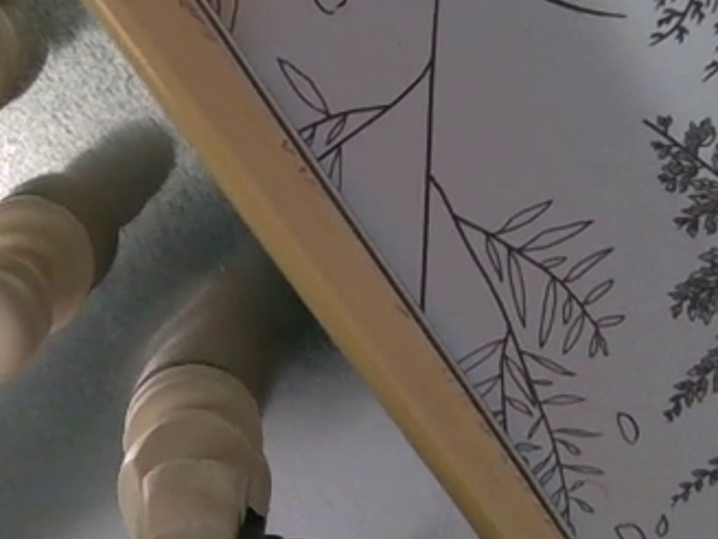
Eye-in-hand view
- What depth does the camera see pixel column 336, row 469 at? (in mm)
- approximately 125mm
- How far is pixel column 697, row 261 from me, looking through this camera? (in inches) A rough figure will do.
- approximately 5in
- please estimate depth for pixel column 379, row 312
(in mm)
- approximately 117mm
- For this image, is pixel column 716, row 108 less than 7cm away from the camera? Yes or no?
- no
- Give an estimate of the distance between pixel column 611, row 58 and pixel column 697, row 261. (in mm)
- approximately 29mm
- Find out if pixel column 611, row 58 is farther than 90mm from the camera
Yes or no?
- yes
